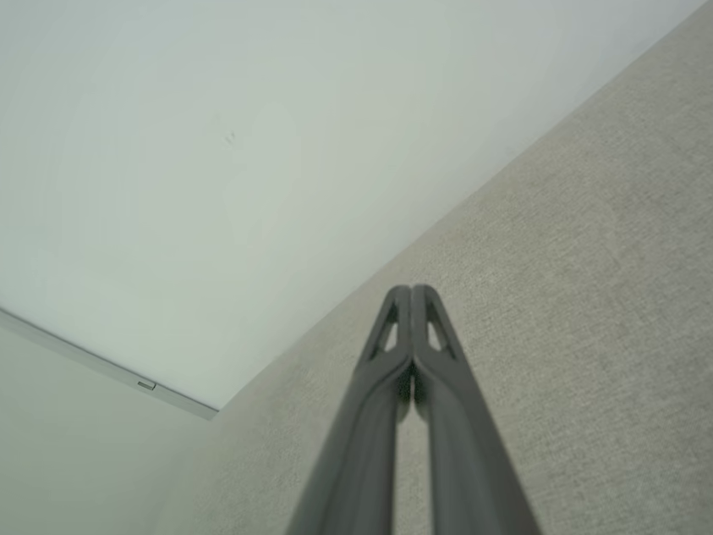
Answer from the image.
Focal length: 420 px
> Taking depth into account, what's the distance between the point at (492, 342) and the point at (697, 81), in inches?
9.2 in
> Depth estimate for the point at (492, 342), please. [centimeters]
26.5 cm
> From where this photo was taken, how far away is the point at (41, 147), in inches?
28.1 in
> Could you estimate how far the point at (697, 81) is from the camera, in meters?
0.258 m
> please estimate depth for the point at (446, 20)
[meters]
0.507 m
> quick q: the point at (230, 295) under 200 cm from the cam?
yes
